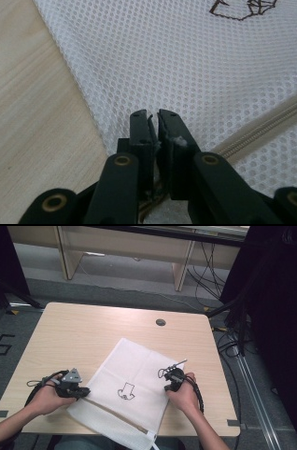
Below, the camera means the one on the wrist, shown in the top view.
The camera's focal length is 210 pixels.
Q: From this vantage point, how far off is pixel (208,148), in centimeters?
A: 9.5 cm
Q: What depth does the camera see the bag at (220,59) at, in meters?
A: 0.136 m
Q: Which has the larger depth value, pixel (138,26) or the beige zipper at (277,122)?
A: pixel (138,26)
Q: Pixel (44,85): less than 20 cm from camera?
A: yes
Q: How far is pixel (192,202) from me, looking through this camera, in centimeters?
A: 7.6 cm
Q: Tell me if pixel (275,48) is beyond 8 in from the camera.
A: no
